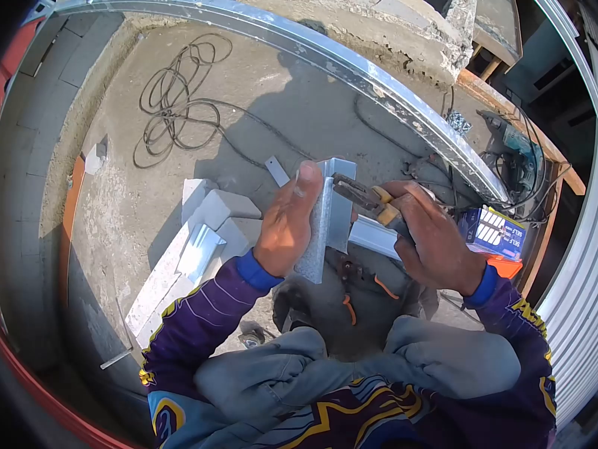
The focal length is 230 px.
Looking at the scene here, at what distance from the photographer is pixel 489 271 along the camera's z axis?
0.22 m

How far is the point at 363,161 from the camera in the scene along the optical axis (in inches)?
24.04

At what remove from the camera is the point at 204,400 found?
18.7cm

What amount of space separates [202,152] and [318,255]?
649mm

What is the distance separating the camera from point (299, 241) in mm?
216

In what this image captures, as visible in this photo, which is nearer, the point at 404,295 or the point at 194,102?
the point at 404,295

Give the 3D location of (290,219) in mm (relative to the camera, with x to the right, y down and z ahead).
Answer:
(-7, -4, 208)

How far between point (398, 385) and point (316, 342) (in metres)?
0.26

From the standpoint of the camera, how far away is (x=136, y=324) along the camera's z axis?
0.55 meters

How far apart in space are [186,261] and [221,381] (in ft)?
1.12

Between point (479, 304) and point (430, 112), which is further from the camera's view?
point (430, 112)

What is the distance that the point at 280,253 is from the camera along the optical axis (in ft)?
0.73

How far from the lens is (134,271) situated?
0.81 meters

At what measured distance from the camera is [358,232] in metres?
0.61

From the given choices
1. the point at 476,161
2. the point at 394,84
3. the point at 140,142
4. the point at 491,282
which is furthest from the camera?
the point at 140,142

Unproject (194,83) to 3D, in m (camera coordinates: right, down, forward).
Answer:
(-0.424, -0.549, 0.711)

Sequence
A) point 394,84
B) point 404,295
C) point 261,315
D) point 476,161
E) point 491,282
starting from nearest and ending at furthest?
point 491,282 → point 394,84 → point 476,161 → point 404,295 → point 261,315

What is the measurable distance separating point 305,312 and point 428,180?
506 millimetres

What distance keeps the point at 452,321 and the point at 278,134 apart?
0.79 m

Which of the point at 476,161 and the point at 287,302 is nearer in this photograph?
the point at 476,161

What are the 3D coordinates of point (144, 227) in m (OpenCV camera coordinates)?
(-0.636, 0.016, 0.785)

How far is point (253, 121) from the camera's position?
2.210 ft

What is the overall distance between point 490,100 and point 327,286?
80.1 cm
